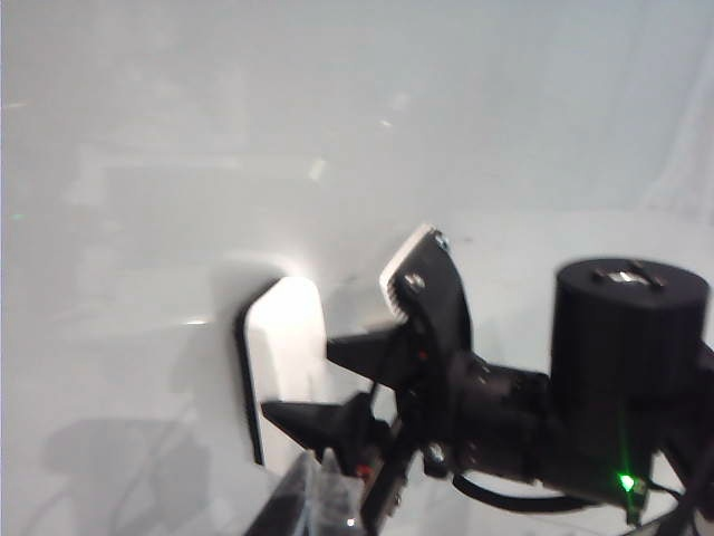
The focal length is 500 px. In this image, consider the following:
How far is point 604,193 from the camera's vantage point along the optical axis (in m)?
0.444

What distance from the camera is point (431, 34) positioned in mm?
309

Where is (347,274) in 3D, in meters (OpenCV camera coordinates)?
(-0.013, 0.003, 0.346)

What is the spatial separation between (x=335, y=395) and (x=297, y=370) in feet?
0.209

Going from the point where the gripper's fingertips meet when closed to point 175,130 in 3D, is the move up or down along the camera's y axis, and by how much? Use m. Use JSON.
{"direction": "up", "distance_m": 0.110}

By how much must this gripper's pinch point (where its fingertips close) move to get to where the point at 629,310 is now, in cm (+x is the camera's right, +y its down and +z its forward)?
(11.8, -2.1, 11.4)

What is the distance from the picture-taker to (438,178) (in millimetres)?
351

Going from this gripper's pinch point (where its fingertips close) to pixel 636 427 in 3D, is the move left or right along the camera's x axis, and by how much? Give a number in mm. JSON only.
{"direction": "right", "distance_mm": 130}

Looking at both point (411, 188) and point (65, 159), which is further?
point (411, 188)

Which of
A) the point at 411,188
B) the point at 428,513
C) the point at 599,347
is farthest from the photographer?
the point at 428,513

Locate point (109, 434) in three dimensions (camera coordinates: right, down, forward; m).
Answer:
(-0.156, 0.101, 0.309)

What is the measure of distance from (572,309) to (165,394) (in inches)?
9.54

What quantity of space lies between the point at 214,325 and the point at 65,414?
0.095 m

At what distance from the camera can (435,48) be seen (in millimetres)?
314

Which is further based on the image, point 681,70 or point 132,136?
point 681,70

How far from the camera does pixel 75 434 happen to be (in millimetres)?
298

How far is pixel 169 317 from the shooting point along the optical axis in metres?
0.299

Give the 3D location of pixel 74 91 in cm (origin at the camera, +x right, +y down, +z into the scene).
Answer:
(-13.6, -8.3, 23.7)

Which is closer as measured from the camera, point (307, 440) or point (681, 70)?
point (307, 440)

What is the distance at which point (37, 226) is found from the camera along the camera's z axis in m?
0.251

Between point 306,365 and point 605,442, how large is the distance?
7.10 inches

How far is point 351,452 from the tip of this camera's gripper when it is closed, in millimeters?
182

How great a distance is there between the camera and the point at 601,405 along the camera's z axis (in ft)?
0.748

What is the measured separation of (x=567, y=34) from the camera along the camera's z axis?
358 mm

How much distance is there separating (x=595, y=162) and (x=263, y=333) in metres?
0.307

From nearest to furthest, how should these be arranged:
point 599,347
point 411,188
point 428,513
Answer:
1. point 599,347
2. point 411,188
3. point 428,513

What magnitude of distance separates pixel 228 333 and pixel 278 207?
0.285 feet
